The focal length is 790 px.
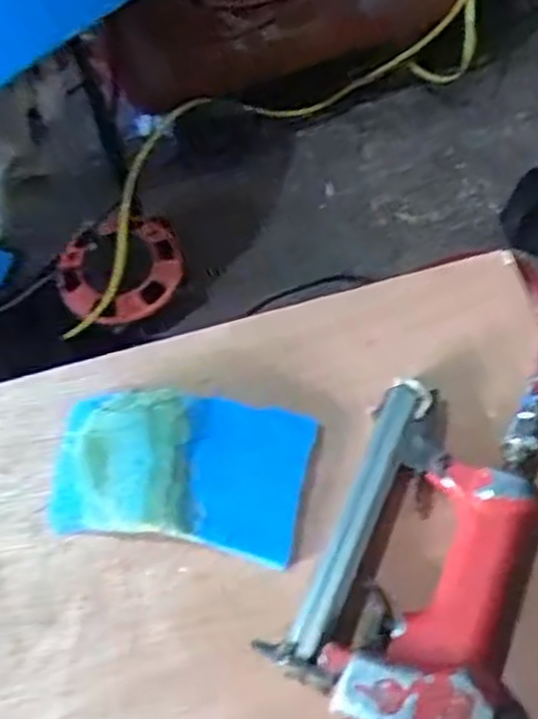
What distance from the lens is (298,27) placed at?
128.5 cm

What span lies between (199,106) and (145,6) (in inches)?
9.98

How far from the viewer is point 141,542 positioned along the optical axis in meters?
0.488

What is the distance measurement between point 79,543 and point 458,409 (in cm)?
25.5

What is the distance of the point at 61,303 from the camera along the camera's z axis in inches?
51.61

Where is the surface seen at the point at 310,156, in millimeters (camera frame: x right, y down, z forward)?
(75, -364, 1447)

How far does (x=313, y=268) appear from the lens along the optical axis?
1387mm

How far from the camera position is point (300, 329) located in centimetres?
54.0

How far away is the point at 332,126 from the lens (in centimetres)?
144.3

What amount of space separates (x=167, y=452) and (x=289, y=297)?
35.63 inches

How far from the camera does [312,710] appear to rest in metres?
0.442

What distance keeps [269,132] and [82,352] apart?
1.659 ft

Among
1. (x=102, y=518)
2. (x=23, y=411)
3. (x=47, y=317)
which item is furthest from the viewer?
(x=47, y=317)

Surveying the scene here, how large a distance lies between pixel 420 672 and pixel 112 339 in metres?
1.005

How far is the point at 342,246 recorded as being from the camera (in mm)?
1409

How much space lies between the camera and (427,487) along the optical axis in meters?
0.481

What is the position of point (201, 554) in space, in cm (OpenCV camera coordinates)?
(-4.1, 11.9, 48.2)

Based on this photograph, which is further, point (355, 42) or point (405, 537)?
point (355, 42)

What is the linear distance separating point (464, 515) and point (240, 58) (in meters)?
1.057

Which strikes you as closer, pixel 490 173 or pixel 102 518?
pixel 102 518

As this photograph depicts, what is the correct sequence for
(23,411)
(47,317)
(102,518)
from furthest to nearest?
(47,317) > (23,411) > (102,518)

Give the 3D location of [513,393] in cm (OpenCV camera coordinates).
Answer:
(16.0, 2.2, 50.9)

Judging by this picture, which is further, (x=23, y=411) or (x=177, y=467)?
(x=23, y=411)
